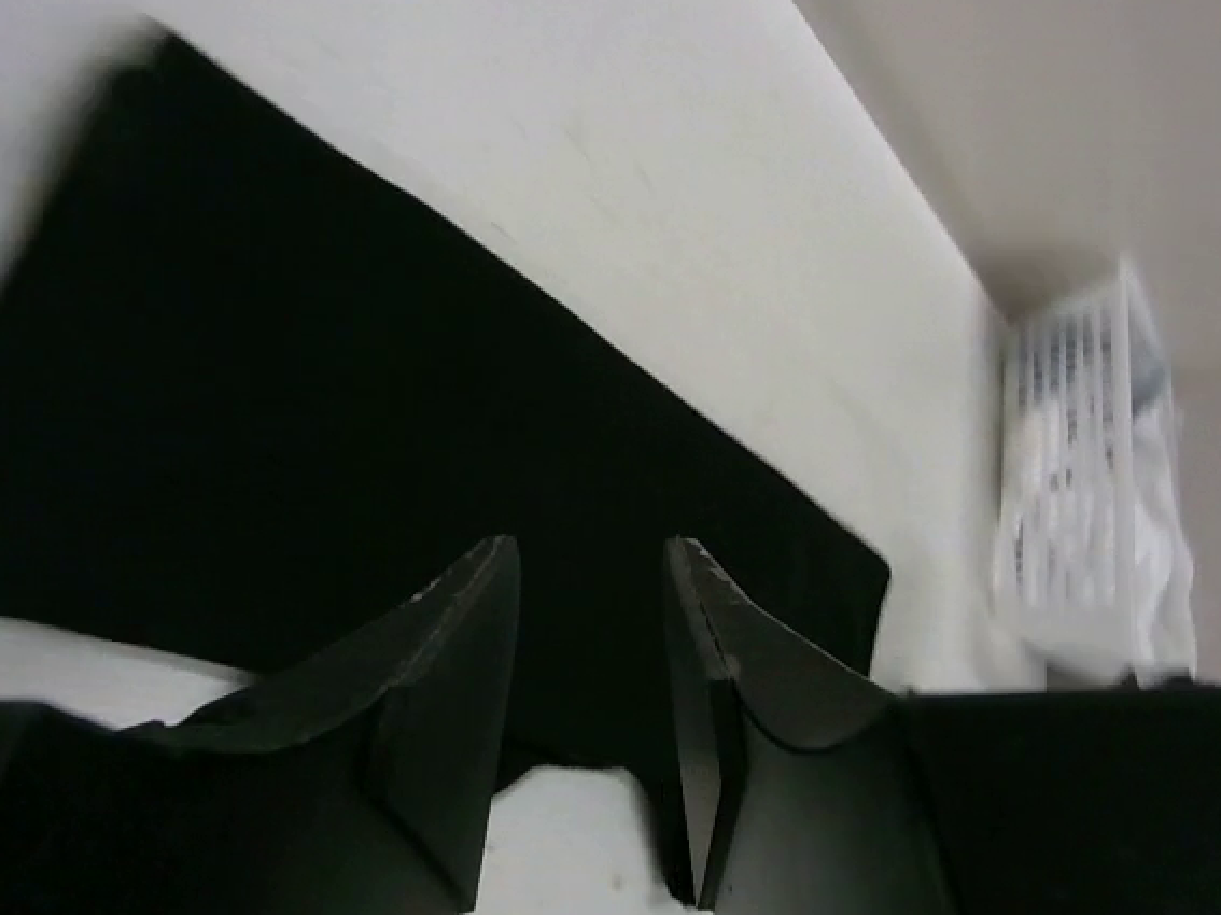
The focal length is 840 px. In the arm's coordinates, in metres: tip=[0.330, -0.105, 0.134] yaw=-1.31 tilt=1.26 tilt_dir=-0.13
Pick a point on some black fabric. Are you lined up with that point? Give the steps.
Black fabric: at (253, 392)
Going straight down, the gripper lands at: (258, 581)
Error right in the picture ≈ -0.006 m
Error up in the picture ≈ 0.051 m
Picture right, in the arm's axes = (cos(yaw), sin(yaw)) = (cos(-1.31), sin(-1.31)) = (0.258, -0.966)
Picture up, in the arm's axes = (-sin(yaw), cos(yaw)) = (0.966, 0.258)
Move = error right * picture right + error up * picture up = -0.006 * (0.258, -0.966) + 0.051 * (0.966, 0.258) = (0.048, 0.019) m
New position = tip + move = (0.330, -0.105) + (0.048, 0.019) = (0.378, -0.086) m
Distance to move = sqrt(0.048^2 + 0.019^2) = 0.052 m
Lined up (within 0.02 m)? 0.052 >= 0.02, so no
